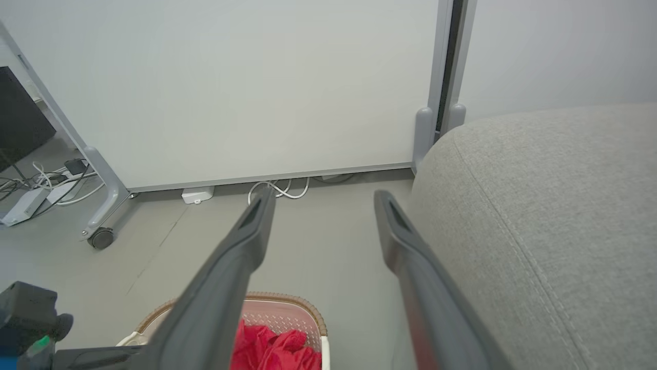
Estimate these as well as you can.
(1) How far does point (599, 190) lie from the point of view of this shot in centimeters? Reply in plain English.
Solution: 19.5 cm or so.
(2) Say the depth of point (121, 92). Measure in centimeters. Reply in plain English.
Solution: It's about 61.6 cm away.
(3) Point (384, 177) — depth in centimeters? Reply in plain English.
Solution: Point (384, 177) sits about 82.2 cm away.
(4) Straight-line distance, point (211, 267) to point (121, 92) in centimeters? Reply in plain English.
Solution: About 77.3 cm.
